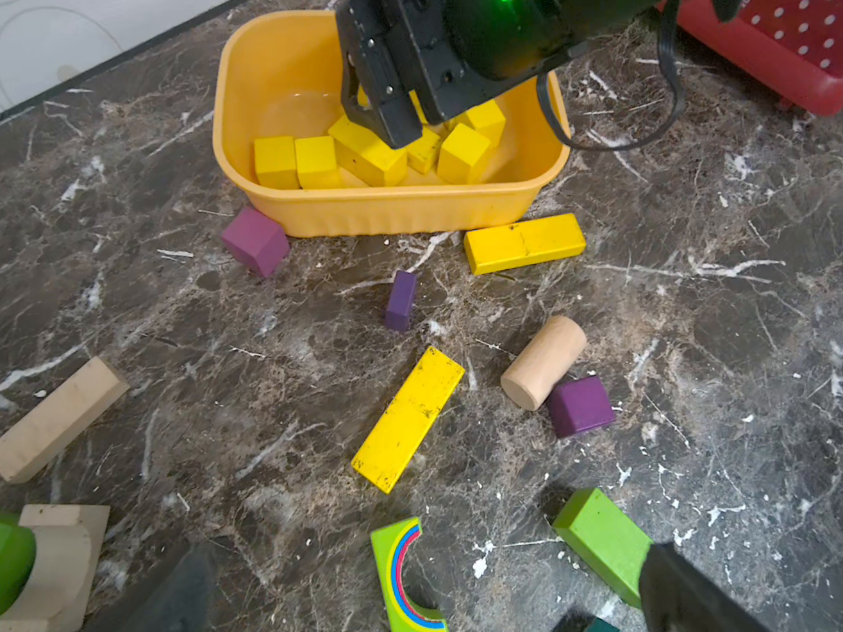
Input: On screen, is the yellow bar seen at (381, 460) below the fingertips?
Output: No.
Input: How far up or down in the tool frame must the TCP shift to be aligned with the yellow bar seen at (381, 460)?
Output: Down: 10.5 cm.
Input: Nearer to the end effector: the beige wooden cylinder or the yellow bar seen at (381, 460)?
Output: The yellow bar.
